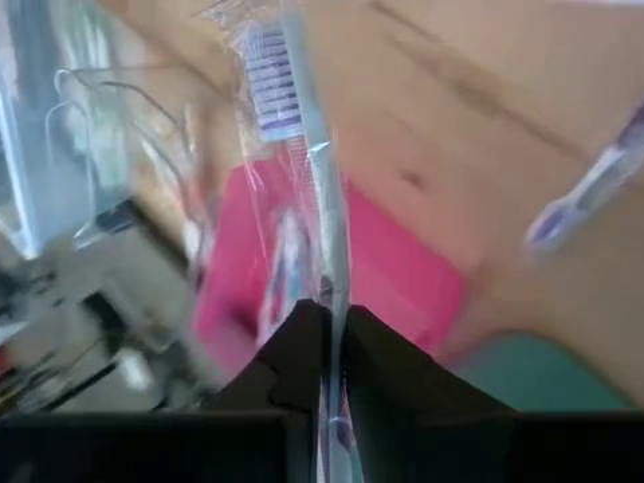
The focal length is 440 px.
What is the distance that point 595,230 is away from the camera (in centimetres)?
24.6

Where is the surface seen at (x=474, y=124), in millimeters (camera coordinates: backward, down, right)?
(-260, -68, 88)

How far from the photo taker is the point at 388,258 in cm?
34.2

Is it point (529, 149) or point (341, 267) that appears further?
point (529, 149)

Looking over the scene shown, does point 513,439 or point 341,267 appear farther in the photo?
point 341,267

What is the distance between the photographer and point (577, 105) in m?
0.226

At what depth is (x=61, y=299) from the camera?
3.852 meters

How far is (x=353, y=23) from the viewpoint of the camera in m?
0.278

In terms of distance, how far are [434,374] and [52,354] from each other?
4464 millimetres

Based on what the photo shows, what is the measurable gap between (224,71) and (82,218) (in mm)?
256

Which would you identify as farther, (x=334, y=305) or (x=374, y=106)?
(x=374, y=106)

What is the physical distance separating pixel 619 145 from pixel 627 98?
0.022 metres

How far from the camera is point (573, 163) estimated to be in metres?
0.238

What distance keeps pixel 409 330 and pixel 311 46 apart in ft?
0.755

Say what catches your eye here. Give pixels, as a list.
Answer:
- wrapped toothbrush (307, 201)

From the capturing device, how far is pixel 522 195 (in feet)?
0.856

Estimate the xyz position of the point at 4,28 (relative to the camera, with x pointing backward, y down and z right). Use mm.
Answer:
(-317, -164, -245)

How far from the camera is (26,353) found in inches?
146.92
